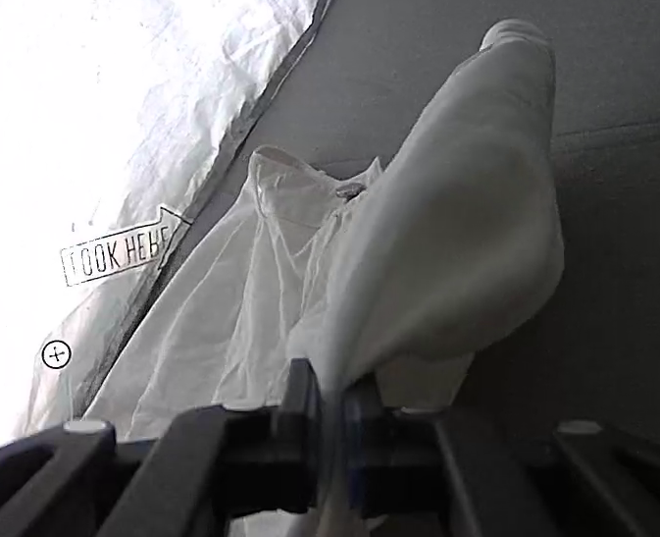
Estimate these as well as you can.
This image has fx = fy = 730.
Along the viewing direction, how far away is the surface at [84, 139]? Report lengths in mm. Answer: 651
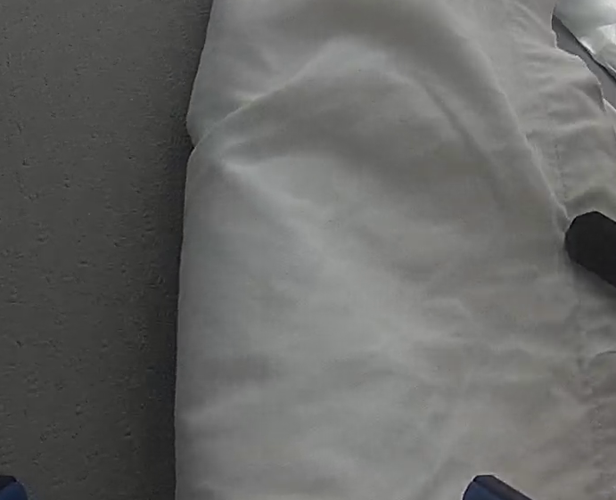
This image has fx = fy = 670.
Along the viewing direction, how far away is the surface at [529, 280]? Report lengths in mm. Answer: 185
